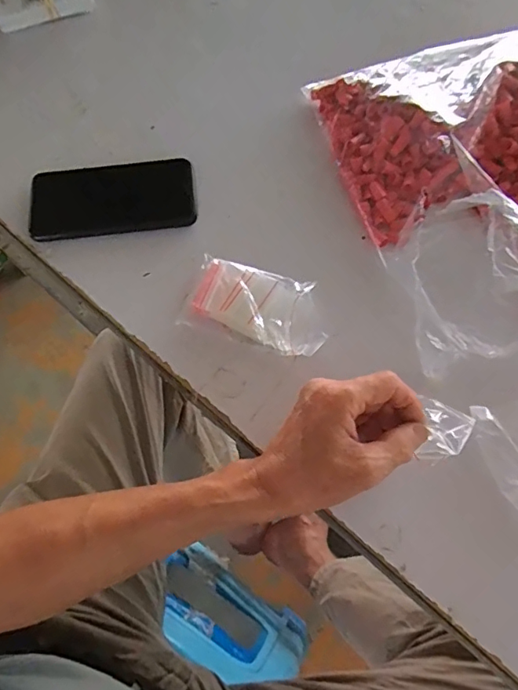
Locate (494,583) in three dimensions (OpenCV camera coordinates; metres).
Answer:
(0.187, 0.189, 0.388)

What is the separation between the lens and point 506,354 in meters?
0.40

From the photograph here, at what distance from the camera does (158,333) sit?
1.418 ft

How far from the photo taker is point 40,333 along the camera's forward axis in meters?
1.30

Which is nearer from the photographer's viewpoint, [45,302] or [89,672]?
[89,672]

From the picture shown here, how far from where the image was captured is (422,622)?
624 millimetres

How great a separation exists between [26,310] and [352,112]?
111.2 centimetres

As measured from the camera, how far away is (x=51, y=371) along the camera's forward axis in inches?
49.84

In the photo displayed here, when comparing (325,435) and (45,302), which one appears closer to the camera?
(325,435)

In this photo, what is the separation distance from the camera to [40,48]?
0.60 metres

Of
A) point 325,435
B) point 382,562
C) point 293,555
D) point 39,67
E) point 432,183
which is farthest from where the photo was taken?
point 293,555

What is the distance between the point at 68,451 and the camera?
0.55 meters

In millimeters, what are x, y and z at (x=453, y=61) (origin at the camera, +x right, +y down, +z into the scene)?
(198, -289, 499)

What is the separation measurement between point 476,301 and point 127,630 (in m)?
0.43

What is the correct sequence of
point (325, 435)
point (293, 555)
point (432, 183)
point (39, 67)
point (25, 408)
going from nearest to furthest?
point (325, 435) < point (432, 183) < point (39, 67) < point (293, 555) < point (25, 408)

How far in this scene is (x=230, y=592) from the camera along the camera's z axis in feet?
2.77

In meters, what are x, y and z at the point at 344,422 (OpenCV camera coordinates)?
(0.056, 0.051, 0.322)

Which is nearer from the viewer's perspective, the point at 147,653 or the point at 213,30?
the point at 147,653

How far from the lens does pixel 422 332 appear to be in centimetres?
40.8

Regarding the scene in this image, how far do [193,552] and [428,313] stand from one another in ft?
2.17

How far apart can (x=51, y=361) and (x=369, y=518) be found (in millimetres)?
1090

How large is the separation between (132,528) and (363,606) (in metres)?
0.49

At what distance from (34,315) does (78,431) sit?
87.2 centimetres
